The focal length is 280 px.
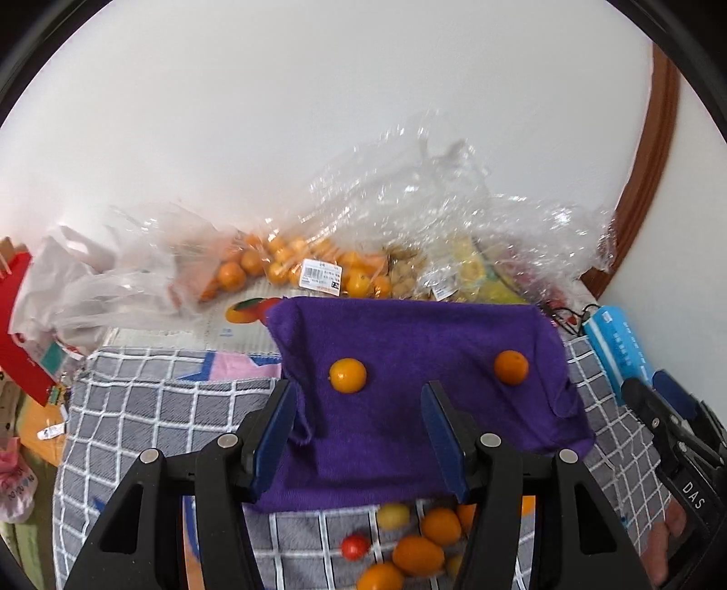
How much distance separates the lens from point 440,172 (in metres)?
0.334

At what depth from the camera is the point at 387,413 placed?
0.257 m

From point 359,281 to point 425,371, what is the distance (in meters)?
0.134

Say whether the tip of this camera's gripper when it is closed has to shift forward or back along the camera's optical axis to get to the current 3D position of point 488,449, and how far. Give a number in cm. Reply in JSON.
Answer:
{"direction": "back", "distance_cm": 6.2}

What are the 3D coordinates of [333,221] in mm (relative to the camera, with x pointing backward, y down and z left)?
(-330, -115, 31)

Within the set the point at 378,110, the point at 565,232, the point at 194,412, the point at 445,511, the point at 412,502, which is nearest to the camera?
the point at 445,511

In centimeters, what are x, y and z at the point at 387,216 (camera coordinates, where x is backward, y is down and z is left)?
(-34.4, -12.7, -3.7)

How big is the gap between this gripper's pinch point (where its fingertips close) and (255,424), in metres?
0.059

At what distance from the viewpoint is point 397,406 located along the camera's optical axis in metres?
0.262

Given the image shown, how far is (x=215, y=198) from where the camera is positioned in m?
0.347

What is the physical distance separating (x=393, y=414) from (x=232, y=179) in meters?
0.364

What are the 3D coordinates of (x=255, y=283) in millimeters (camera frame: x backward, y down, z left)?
(-368, -44, 143)

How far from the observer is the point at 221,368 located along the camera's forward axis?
0.881 feet

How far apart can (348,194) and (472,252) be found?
182 mm

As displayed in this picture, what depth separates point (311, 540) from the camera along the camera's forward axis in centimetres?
17.0

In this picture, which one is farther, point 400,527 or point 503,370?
point 503,370

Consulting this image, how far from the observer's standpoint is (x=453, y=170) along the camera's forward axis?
0.336 meters

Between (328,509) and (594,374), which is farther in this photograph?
(594,374)

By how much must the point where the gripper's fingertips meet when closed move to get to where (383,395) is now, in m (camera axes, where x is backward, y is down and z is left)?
(-0.139, 0.045, -0.025)

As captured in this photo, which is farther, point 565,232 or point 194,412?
point 565,232

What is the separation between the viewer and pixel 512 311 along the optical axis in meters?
0.333

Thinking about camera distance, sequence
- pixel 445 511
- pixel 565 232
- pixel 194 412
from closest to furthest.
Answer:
1. pixel 445 511
2. pixel 194 412
3. pixel 565 232

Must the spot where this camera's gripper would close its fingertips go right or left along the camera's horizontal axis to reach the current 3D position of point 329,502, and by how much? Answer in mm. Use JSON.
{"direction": "left", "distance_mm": 21}

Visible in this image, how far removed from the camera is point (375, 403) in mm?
263

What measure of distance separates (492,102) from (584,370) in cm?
40.8

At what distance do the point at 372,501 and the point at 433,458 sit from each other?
77 millimetres

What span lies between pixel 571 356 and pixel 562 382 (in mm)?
96
